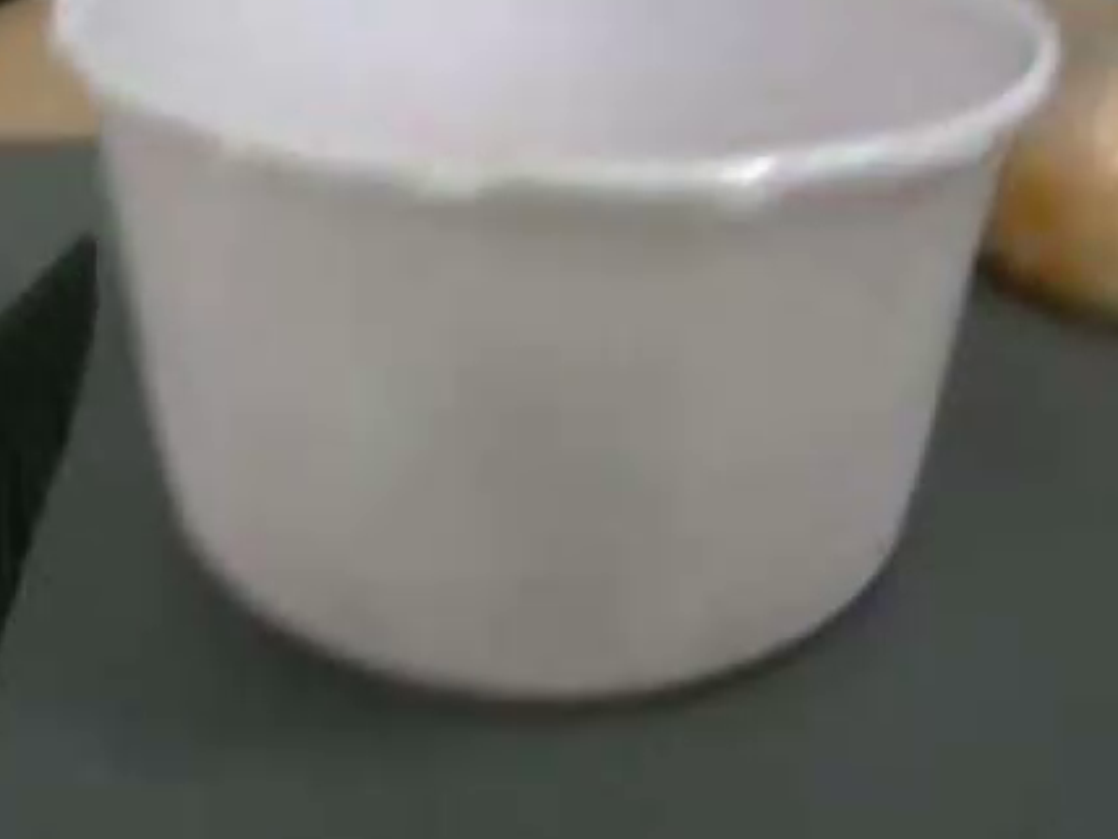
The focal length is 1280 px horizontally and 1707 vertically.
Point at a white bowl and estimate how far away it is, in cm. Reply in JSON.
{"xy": [547, 220], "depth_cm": 20.7}
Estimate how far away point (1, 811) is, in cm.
23.2
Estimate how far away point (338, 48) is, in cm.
39.2
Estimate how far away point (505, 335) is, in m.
0.22
